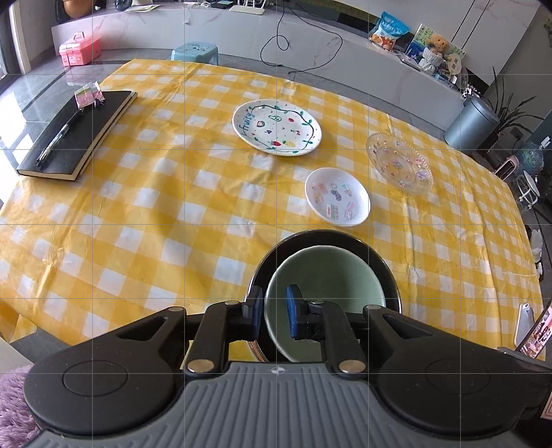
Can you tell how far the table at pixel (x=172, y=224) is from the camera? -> Around 28.3 centimetres.
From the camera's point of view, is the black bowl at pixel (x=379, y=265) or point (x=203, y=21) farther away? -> Point (x=203, y=21) is further.
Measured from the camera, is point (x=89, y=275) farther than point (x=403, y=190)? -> no
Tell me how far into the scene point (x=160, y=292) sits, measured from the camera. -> Estimated at 24.5 centimetres.
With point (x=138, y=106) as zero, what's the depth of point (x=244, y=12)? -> by 67.3 centimetres
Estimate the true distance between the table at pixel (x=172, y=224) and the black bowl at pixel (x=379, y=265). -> Roughly 22.6 centimetres in a straight line.
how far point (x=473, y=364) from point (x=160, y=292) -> Estimated: 26.5 centimetres.
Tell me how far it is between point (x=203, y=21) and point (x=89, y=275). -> About 155.1 centimetres apart.
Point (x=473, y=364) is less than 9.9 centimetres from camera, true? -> yes
